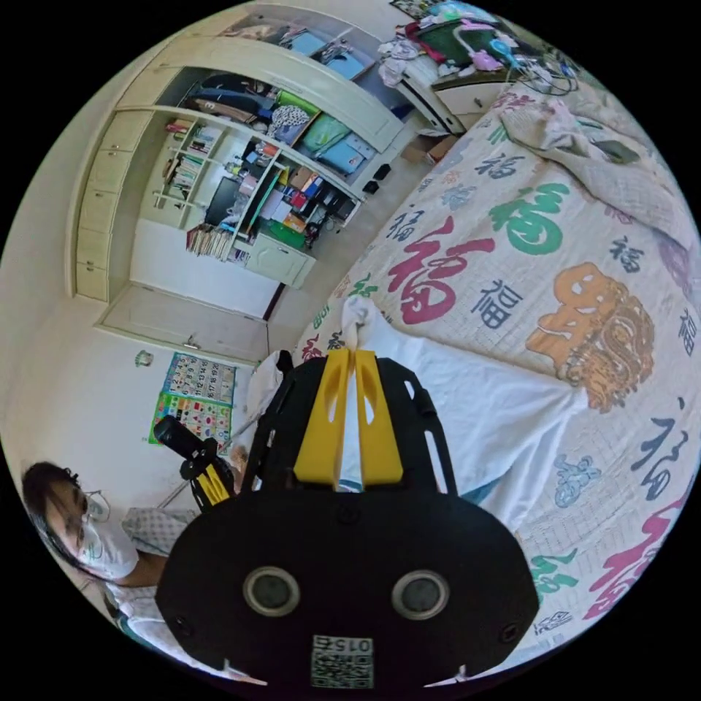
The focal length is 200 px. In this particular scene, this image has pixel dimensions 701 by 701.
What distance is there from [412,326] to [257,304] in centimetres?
305.2

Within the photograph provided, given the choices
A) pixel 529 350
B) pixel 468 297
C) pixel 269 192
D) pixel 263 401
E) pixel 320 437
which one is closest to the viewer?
pixel 320 437

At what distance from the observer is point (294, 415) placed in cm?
7.7

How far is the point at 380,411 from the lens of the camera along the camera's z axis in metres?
0.079

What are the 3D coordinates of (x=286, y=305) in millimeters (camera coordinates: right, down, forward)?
(-846, -648, 2551)

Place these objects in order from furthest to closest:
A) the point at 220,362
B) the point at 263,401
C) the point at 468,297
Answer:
the point at 220,362
the point at 263,401
the point at 468,297

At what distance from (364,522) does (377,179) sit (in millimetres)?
2299

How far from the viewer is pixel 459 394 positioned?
29.3 cm

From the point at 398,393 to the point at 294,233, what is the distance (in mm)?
2522

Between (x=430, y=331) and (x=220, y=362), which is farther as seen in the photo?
(x=220, y=362)

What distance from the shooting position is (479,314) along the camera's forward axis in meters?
0.295

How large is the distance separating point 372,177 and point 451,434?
226.6cm

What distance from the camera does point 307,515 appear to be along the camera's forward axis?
4.3 centimetres

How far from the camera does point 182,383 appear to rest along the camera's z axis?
5.311 feet

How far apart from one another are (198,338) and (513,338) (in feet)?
9.208

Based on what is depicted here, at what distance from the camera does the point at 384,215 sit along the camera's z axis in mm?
1359

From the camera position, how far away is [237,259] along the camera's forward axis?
1.939 meters

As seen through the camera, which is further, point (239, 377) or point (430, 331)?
point (239, 377)

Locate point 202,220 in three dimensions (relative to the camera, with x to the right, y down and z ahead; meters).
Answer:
(-1.685, -1.527, 1.649)

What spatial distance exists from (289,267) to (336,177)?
107.7 cm

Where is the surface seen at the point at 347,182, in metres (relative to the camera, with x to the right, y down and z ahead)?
(-0.034, -1.758, 1.659)

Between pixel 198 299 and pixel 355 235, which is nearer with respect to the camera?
pixel 355 235

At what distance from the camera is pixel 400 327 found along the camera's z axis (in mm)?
422
